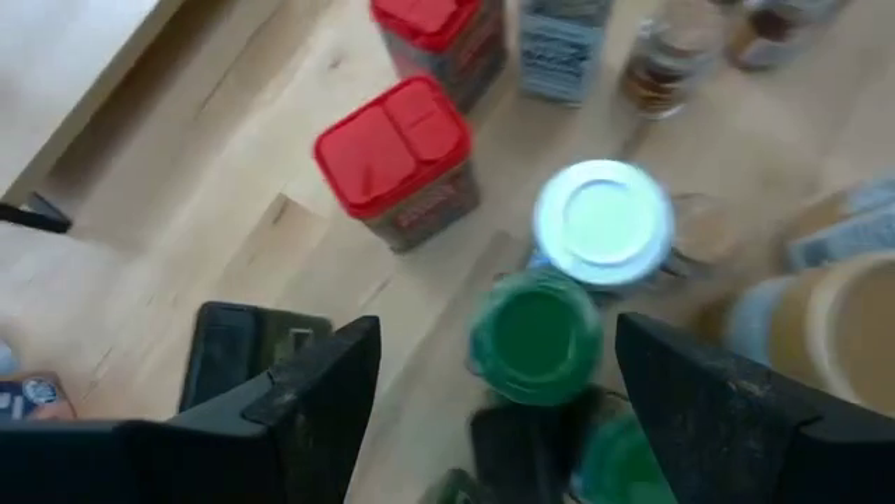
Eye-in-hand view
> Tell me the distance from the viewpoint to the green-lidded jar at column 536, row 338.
About 15.3 centimetres
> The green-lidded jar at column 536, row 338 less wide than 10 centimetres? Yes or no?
Yes
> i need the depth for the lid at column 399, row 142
About 19.6 centimetres
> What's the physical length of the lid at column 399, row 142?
About 6.4 centimetres
